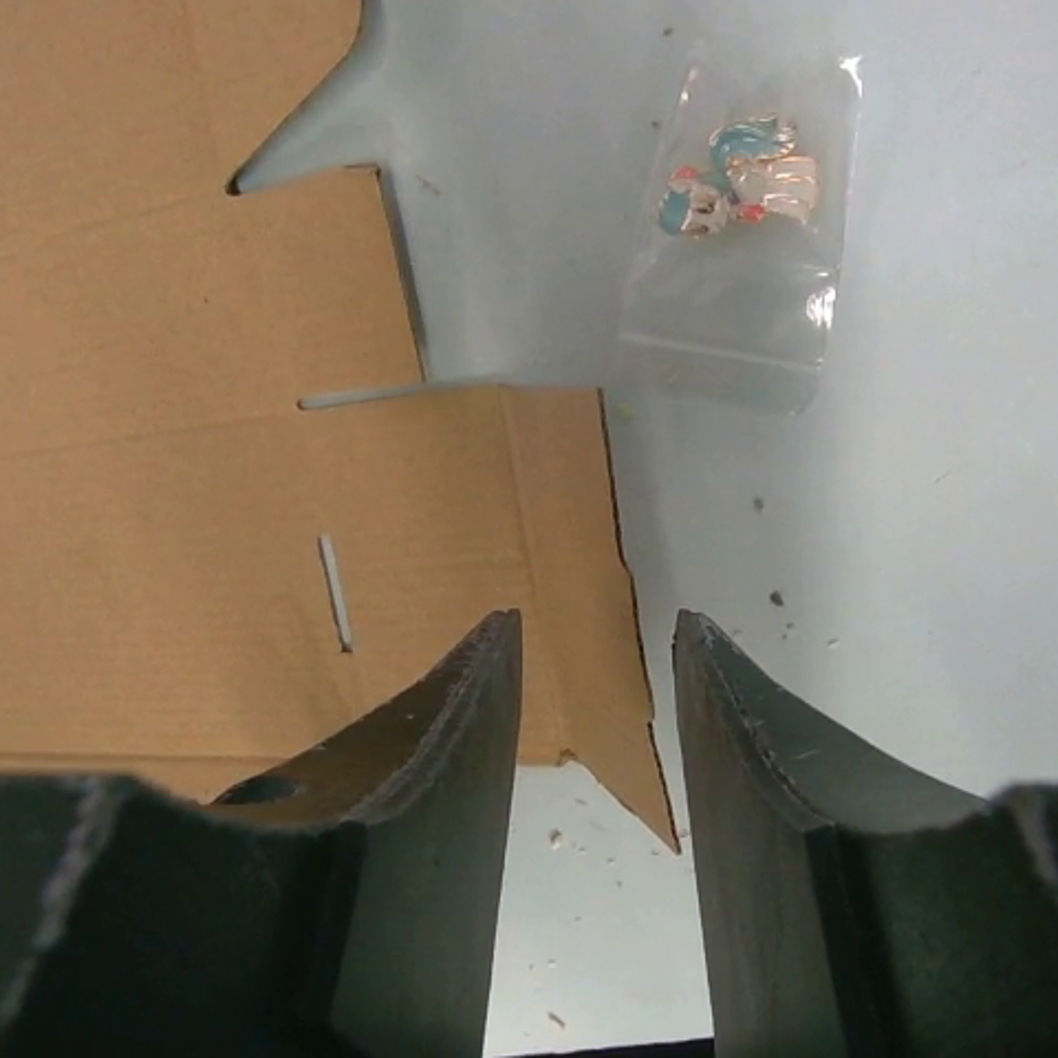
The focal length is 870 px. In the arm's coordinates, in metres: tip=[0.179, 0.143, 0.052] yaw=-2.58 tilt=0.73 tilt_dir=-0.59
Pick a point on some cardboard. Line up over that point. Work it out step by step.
Cardboard: pixel (115, 486)
Going straight down, the gripper lands at: (660, 574)
Offset right in the picture ~ -0.144 m
Offset up in the picture ~ 0.013 m
Picture right, in the arm's axes = (cos(yaw), sin(yaw)) = (cos(-2.58), sin(-2.58)) = (-0.846, -0.533)
Picture up, in the arm's axes = (-sin(yaw), cos(yaw)) = (0.533, -0.846)
Move = offset right * picture right + offset up * picture up = -0.144 * (-0.846, -0.533) + 0.013 * (0.533, -0.846) = (0.129, 0.066) m
Goal = tip + move = (0.179, 0.143) + (0.129, 0.066) = (0.308, 0.209) m
Length of the move = sqrt(0.129**2 + 0.066**2) = 0.145 m
Lined up before the move (within 0.02 m)? 0.145 >= 0.02, so no
